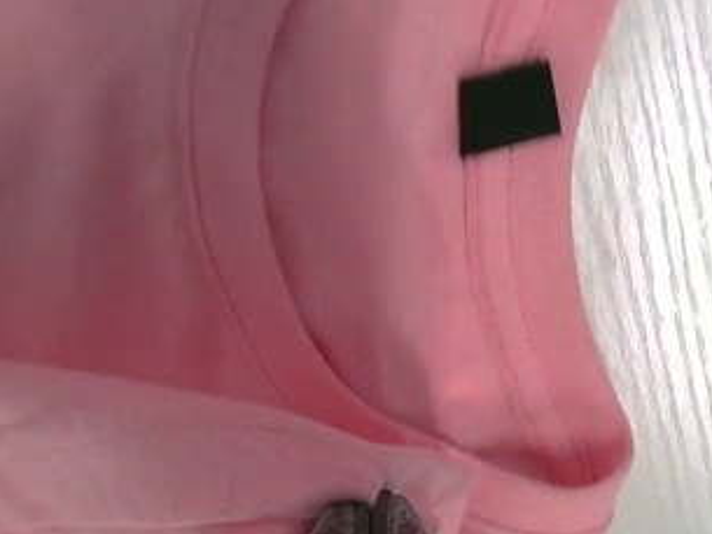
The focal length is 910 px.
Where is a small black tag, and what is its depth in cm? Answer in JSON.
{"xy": [505, 108], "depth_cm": 19.0}
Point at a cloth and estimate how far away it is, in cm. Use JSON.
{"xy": [66, 248], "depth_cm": 21.1}
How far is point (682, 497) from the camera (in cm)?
22.8
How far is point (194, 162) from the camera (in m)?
0.202
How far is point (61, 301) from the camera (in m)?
0.214
